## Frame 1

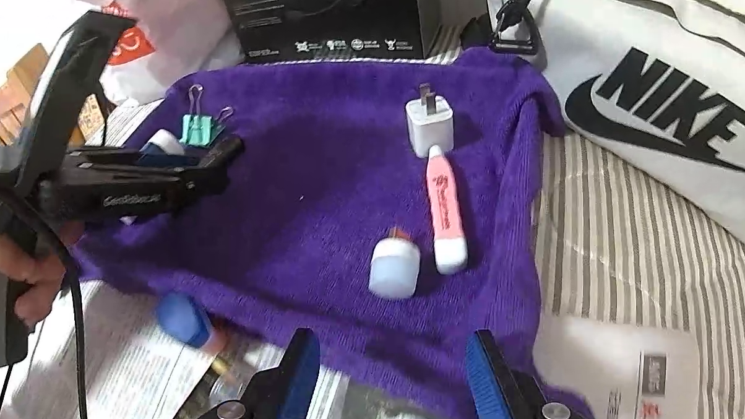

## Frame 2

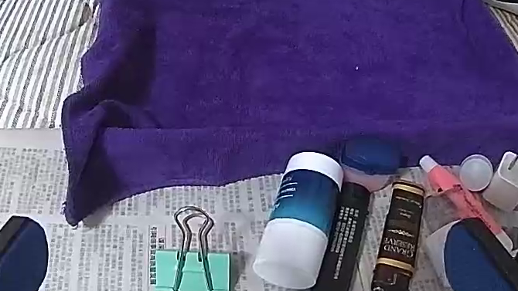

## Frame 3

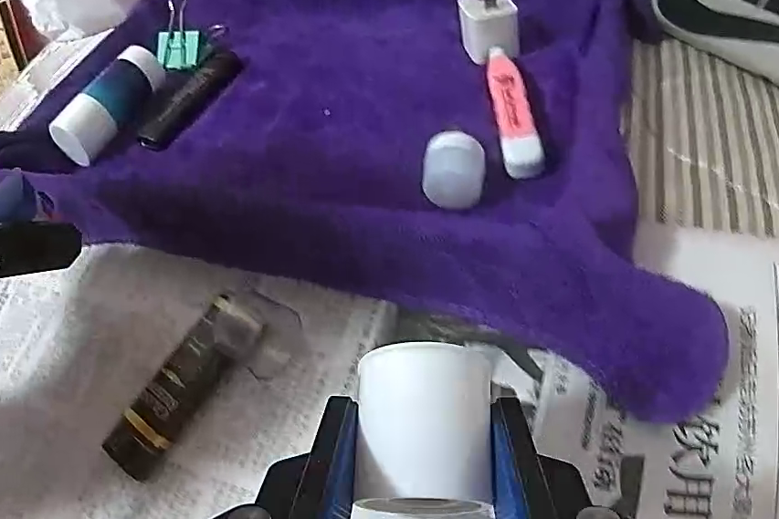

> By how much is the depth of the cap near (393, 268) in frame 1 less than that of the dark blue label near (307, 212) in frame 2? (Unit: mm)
75 millimetres.
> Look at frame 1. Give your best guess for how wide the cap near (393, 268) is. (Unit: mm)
23 millimetres.
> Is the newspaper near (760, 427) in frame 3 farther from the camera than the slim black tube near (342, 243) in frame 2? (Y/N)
N.
